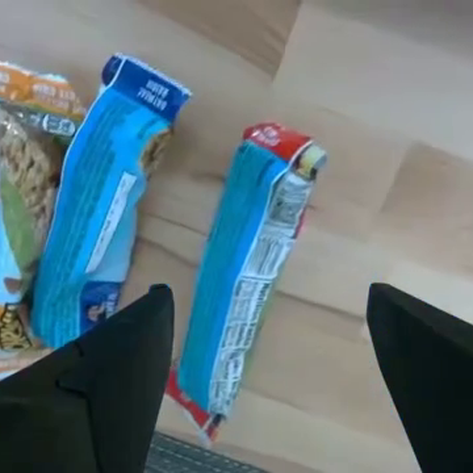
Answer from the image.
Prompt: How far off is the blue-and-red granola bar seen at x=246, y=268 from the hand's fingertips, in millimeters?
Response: 47 millimeters.

